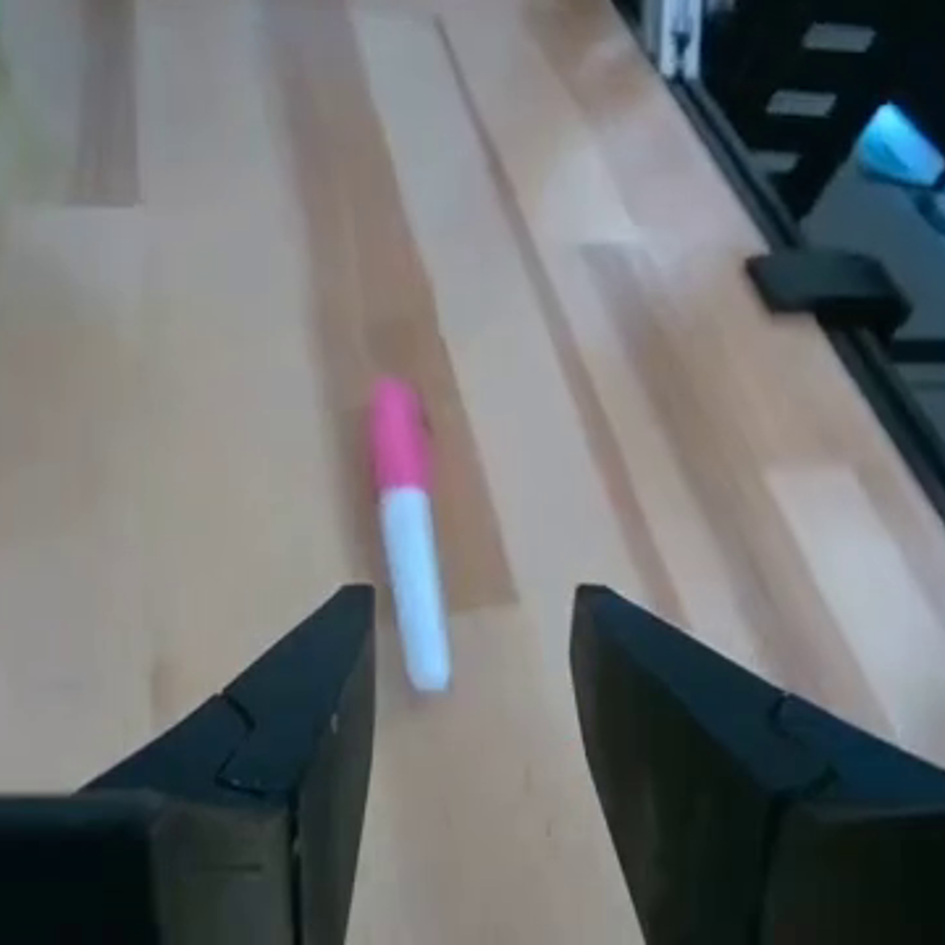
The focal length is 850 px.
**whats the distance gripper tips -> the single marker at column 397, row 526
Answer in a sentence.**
Distance from the claw tips to the single marker at column 397, row 526 is estimated at 9.7 centimetres.

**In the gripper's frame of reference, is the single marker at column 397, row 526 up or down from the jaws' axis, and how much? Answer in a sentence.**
For the arm to point straight at the single marker at column 397, row 526, its up/down shift in gripper coordinates is 2.5 centimetres down.

